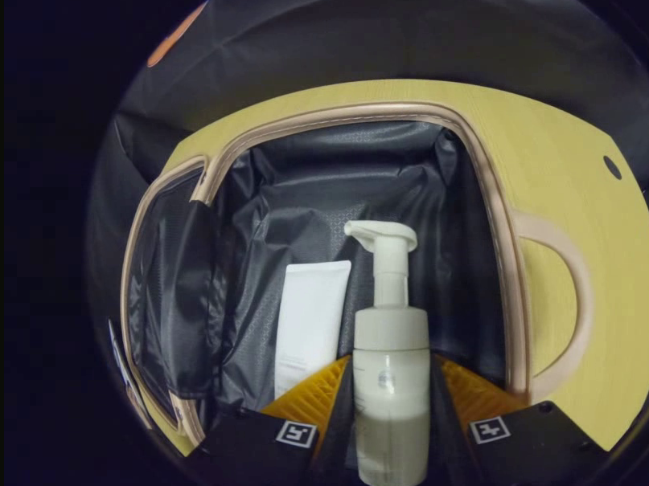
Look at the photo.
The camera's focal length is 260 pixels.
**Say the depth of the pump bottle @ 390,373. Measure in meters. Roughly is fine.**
approx. 0.10 m

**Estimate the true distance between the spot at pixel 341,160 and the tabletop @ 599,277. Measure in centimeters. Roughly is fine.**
approx. 31 cm

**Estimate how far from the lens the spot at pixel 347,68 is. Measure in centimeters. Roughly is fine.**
approx. 34 cm

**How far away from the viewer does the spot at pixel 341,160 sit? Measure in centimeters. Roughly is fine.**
approx. 24 cm

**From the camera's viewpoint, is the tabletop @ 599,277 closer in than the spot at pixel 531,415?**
no

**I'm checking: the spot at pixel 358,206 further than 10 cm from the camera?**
yes

